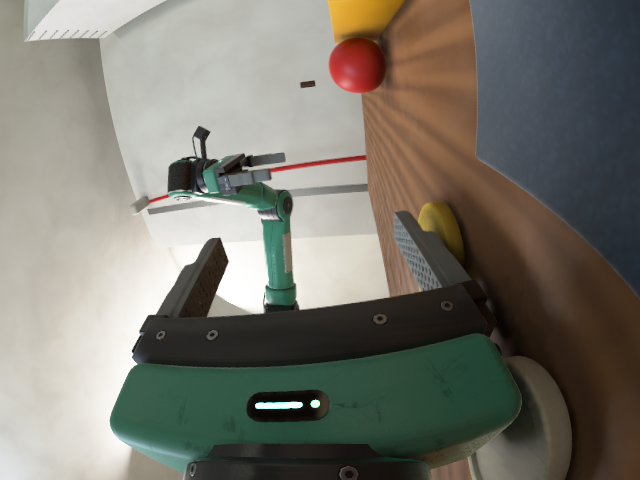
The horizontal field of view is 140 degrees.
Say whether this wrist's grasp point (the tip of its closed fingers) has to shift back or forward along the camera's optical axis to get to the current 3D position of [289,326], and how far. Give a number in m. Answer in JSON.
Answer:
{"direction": "back", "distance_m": 0.092}

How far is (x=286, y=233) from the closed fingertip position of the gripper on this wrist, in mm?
688

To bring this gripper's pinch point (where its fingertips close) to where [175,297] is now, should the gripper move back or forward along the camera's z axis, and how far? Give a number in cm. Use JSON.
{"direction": "back", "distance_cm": 5.5}

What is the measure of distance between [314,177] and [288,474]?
5.058 feet

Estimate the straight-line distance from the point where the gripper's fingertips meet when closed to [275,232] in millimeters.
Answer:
689

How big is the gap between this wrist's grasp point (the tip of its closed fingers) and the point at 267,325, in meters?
0.095

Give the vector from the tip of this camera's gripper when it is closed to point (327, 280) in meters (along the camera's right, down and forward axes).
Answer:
(0.078, 0.379, 2.258)

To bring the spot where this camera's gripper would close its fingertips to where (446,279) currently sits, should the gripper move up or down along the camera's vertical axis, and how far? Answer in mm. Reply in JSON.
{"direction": "down", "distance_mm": 17}

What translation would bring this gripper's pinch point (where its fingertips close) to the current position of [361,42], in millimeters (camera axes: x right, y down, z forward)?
(55, -223, 73)

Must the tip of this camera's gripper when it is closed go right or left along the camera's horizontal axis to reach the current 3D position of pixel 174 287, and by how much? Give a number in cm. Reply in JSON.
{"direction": "left", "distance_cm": 6.6}

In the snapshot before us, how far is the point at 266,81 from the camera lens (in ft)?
4.044

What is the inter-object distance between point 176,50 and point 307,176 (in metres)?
1.167

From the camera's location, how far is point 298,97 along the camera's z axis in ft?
4.181

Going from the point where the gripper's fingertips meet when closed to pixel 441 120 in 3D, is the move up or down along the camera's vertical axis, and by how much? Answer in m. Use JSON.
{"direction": "up", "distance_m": 0.070}

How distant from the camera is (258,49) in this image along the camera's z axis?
1133mm

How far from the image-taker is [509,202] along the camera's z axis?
7.6cm

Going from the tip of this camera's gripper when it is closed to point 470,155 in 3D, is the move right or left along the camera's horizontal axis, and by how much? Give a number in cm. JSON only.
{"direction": "right", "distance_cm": 7.8}

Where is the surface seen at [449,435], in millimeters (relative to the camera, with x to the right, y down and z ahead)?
(27, 40, 39)

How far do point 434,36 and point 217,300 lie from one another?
2.990 m

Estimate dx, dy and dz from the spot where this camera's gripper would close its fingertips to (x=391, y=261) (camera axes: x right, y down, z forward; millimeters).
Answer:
(123, 36, 245)
